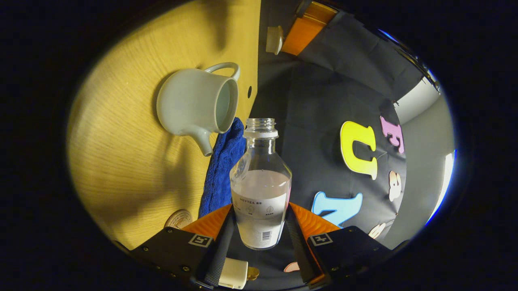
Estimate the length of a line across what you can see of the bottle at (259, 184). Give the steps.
True size ≈ 5.1 cm
Edges: (230, 184), (291, 184)
Size in the image = 291 − 230 = 61 px
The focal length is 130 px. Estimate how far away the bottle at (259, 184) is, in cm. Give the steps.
Distance = focal length × true size ÷ size in the image = 130 × 5.1 ÷ 61 = 10.9 cm
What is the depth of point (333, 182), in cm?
51.1
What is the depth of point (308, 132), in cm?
60.1
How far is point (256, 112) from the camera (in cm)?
64.5
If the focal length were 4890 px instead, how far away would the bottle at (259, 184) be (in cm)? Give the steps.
Distance = focal length × true size ÷ size in the image = 4890 × 5.1 ÷ 61 = 408.8 cm
